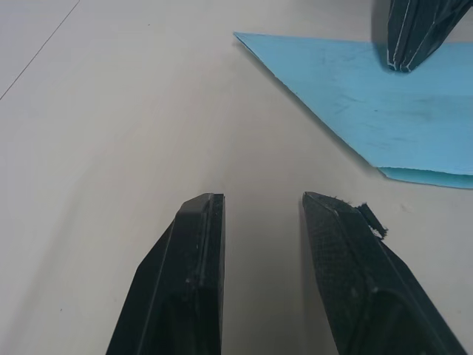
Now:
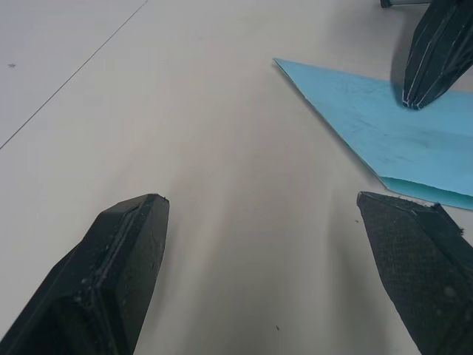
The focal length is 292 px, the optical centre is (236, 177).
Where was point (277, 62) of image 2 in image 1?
[239, 37]
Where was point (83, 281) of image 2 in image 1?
on the gripper
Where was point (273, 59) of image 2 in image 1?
[234, 34]
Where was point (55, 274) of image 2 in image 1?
on the gripper
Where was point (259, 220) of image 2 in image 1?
[234, 234]
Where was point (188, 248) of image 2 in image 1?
hidden
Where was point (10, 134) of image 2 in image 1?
out of view
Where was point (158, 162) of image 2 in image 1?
[109, 177]
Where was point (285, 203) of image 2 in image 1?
[264, 208]
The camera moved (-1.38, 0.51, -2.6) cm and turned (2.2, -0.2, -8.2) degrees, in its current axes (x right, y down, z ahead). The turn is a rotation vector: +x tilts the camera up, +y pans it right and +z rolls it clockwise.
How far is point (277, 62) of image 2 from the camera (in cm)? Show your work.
Same point in image 1: (239, 37)
Lens distortion: small
Corrected for the turn = (239, 37) rotated by (-2.2, 0.2, 8.2) degrees = (259, 52)
Shift in x = 259 - 277 = -18 px
Pixels from centre = 259 - 236 = 23 px
Depth = (focal length · move right - pixels from centre · move ahead) / shift = (292 · (-1.38) - 23 · (-2.6)) / (-18) = (-402.96 - (-59.8)) / (-18) = -343.16 / (-18) = 19.1 cm
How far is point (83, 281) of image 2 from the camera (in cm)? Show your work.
Same point in image 1: it moves with the camera, so can't triangulate
Depth ≈ 5.6 cm
